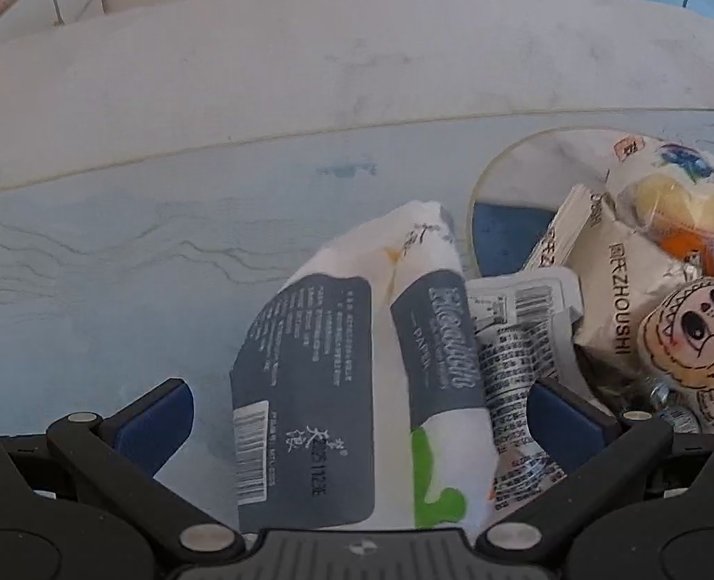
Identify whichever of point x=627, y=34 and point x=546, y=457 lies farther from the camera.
Point x=627, y=34.

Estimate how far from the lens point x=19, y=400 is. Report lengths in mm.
198 mm.

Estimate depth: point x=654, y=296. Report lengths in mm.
186 mm.

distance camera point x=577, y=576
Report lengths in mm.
51 mm.

